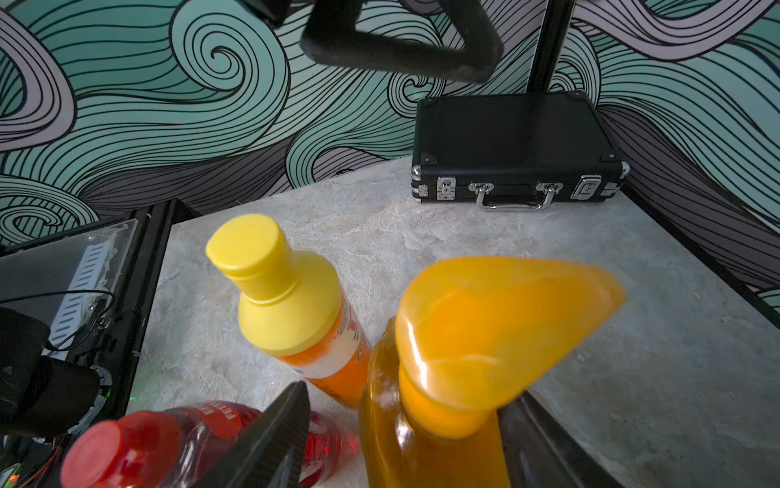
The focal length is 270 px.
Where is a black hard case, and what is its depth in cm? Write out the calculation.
Location: (510, 141)
Opposite edges: (413, 149), (616, 146)
Size in pixels = sqrt((616 - 413)^2 + (149 - 146)^2) = 203 px
True size: about 29.0 cm
Distance from the camera = focal length * true size / size in pixels = 270 * 29.0 / 203 = 38.6 cm
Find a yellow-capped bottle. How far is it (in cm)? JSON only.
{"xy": [299, 322], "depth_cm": 12.8}
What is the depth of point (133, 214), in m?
0.49
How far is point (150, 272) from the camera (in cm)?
41.4
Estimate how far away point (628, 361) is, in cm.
29.1
